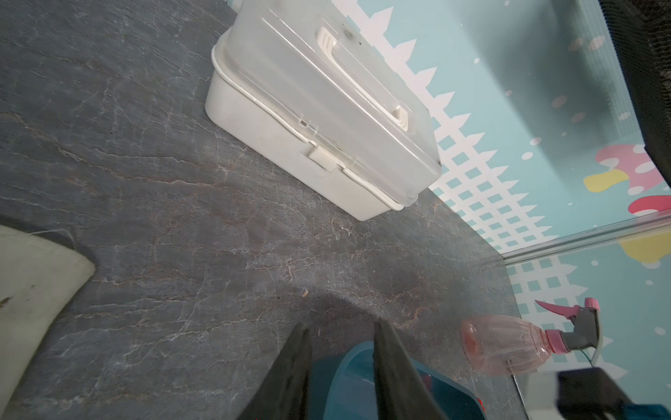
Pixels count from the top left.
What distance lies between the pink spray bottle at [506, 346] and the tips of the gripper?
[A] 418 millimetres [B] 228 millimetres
A
